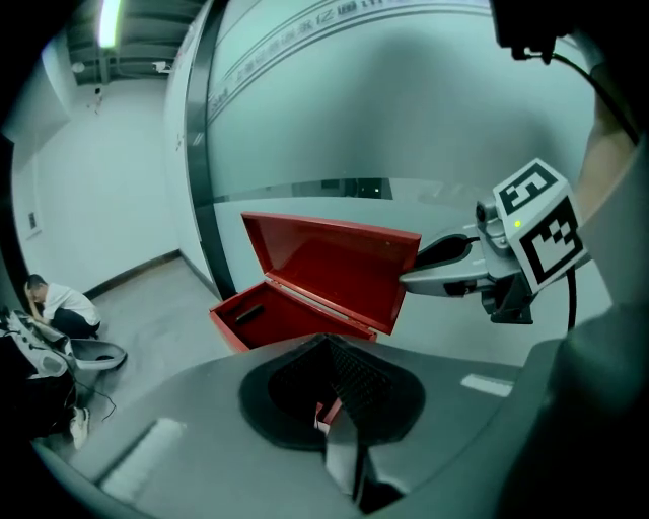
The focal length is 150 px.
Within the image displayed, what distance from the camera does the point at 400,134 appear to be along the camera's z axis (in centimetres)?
24.9

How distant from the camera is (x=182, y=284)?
1466mm

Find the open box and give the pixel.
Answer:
(305,289)

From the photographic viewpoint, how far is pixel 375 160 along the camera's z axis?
30.0 centimetres

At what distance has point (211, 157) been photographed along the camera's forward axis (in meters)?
0.638

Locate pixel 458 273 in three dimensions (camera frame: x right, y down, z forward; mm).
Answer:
(123, 13, 112)

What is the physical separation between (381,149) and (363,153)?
43 mm

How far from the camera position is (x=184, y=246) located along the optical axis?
158.7 cm

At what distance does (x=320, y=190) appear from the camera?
1.301 ft

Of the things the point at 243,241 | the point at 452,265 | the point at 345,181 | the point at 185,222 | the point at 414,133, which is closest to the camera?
the point at 452,265

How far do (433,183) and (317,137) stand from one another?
30.2cm

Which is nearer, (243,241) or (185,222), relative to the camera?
(243,241)

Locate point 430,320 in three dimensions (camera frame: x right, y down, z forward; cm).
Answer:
(29.4, 17.2, 35.6)

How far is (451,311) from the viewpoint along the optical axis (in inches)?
12.61

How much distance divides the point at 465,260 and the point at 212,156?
41.71 inches

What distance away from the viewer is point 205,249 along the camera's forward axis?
0.825m

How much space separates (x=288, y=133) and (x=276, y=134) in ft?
0.177

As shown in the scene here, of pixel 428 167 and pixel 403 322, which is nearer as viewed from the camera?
pixel 428 167
